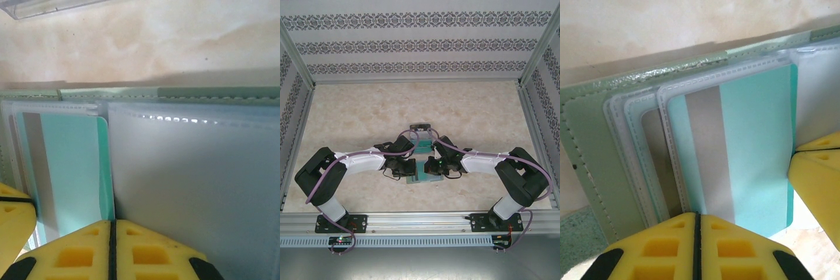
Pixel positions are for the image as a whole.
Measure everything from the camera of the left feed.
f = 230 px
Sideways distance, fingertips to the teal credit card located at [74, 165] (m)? 0.017m to the left
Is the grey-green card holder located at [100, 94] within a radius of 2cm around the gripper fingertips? no
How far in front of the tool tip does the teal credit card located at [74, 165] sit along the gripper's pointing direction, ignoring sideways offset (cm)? 1.5cm
